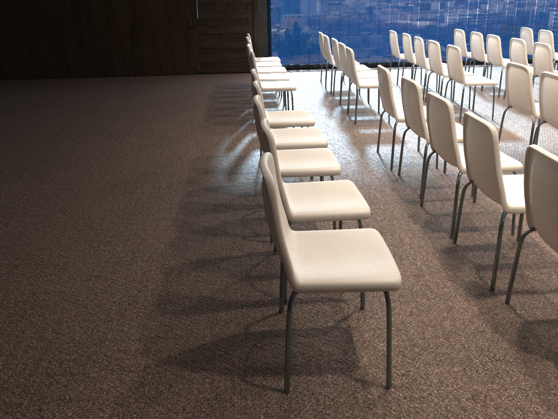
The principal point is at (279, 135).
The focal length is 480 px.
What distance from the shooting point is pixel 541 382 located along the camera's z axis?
1945mm

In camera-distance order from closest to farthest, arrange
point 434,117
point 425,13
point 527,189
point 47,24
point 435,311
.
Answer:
point 527,189, point 435,311, point 434,117, point 47,24, point 425,13

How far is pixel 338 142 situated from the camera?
5.11 m

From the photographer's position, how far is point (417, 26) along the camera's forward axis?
9.85 m

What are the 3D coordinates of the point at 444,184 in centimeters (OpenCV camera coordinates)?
(137, 40, 396)

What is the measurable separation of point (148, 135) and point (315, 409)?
4.13 meters

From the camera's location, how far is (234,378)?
6.53ft

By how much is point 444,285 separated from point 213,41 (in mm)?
7659

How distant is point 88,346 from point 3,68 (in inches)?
342

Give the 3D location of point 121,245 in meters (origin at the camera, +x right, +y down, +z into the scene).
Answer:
(-1.02, 0.70, 3.07)

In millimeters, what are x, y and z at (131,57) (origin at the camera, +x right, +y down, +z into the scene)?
(-2893, -1542, 9373)

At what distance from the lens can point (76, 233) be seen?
128 inches

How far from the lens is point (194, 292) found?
2571 millimetres

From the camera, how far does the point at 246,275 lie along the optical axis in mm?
2717

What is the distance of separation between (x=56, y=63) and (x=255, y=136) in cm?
584

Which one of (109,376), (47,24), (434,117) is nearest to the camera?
(109,376)

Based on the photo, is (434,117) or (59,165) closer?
(434,117)

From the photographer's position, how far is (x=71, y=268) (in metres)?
2.82

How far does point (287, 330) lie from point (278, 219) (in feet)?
1.47

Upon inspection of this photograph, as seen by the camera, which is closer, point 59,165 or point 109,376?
point 109,376

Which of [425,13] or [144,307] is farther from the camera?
[425,13]

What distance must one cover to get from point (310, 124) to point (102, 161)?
209 centimetres

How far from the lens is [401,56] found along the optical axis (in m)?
8.09
